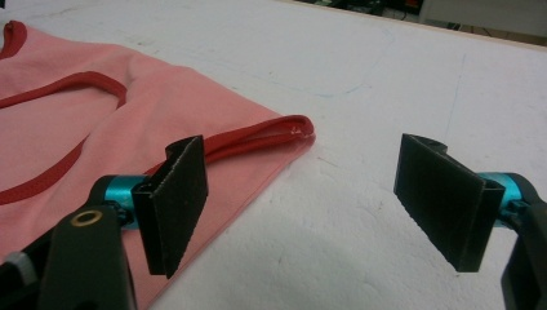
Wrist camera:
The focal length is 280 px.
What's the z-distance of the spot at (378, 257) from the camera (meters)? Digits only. 0.127
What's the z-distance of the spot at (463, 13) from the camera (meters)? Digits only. 1.401
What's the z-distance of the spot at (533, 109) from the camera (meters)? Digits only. 0.212
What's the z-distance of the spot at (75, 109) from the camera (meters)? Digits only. 0.205
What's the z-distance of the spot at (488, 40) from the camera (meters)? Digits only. 0.305
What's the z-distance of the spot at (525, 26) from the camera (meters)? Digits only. 1.314
